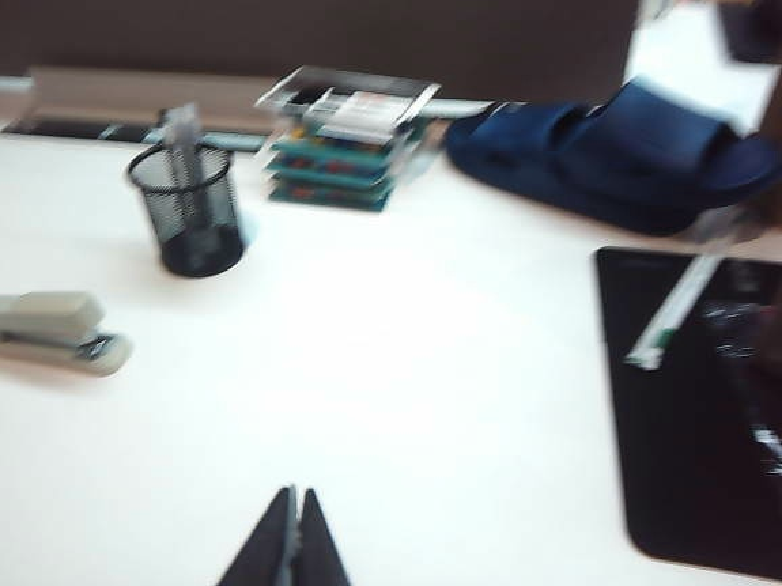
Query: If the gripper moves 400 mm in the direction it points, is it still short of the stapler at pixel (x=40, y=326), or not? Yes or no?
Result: No.
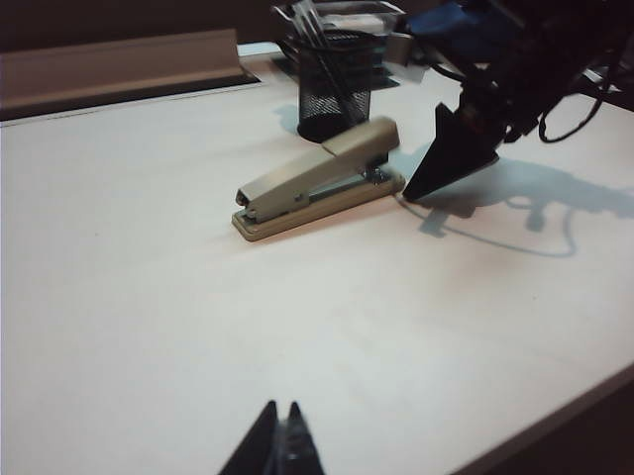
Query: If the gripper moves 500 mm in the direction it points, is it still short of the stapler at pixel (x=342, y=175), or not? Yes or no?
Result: No.
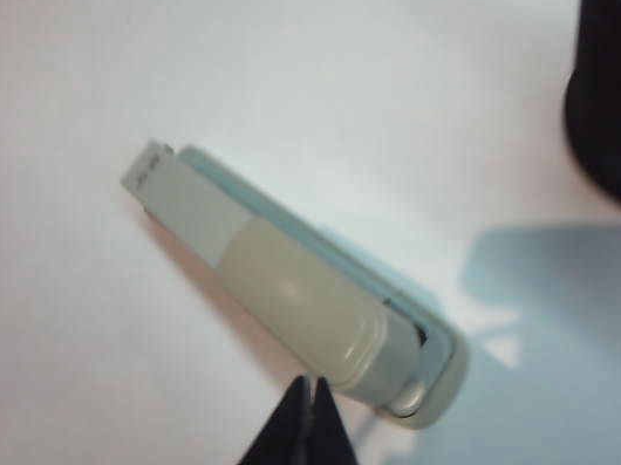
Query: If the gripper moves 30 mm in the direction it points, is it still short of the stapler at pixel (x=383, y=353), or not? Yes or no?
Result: Yes.
